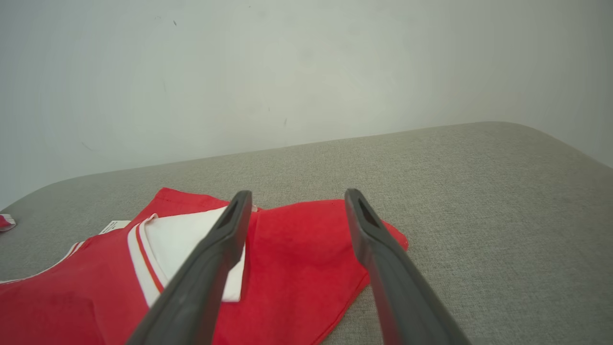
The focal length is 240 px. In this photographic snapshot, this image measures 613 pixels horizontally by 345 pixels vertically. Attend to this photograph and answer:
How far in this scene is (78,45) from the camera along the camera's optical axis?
1.606 ft

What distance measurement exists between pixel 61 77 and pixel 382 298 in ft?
2.618

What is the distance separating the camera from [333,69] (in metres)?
0.487

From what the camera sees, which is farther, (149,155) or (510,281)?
(149,155)

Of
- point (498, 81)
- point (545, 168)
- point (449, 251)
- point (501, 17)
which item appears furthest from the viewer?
point (498, 81)

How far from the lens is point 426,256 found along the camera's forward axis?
0.610 feet

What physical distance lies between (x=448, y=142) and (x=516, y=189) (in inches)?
4.83

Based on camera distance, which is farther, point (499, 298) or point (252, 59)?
point (252, 59)

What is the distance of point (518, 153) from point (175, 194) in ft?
1.443

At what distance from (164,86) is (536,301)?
2.176 ft

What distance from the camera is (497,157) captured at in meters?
0.287

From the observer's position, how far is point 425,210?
0.738ft

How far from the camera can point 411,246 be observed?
195 mm

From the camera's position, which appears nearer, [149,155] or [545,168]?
[545,168]

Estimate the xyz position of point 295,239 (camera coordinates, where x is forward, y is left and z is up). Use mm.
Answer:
(190, 9, -55)

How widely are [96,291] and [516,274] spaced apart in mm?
310

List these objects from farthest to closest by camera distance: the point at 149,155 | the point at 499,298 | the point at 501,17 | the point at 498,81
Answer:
the point at 149,155 > the point at 498,81 > the point at 501,17 > the point at 499,298

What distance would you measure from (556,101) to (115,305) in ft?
2.564

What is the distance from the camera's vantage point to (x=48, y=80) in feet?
1.744

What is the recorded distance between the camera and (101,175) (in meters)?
0.454

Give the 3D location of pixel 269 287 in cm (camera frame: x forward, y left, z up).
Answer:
(17.7, 2.7, -8.8)

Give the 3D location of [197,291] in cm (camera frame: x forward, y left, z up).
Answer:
(6.2, 2.9, -3.2)

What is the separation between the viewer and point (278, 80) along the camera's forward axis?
19.81 inches
